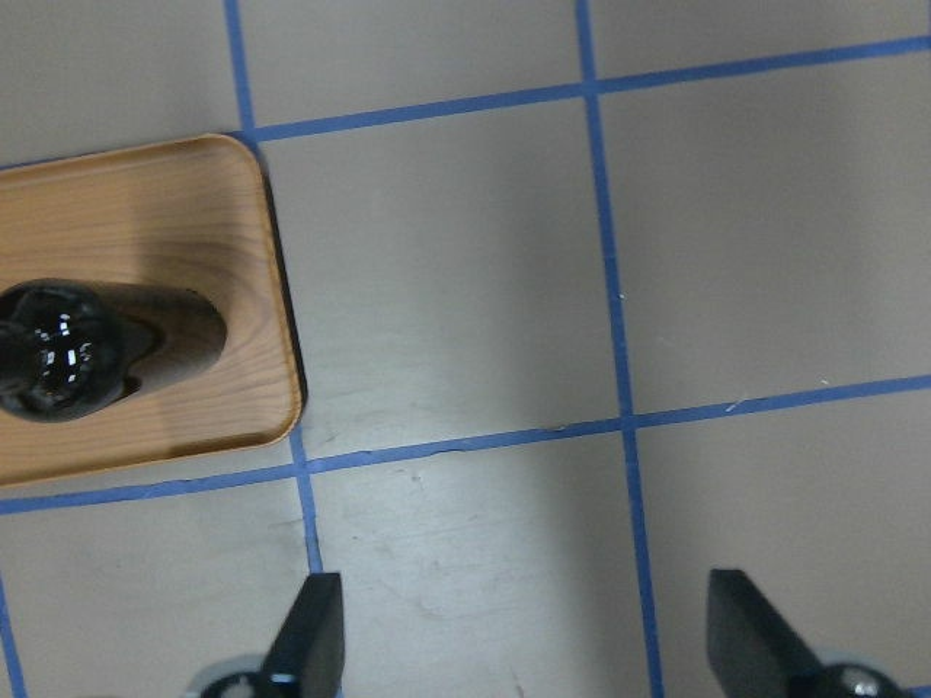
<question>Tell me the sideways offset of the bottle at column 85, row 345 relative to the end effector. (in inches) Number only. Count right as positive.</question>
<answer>-7.6</answer>
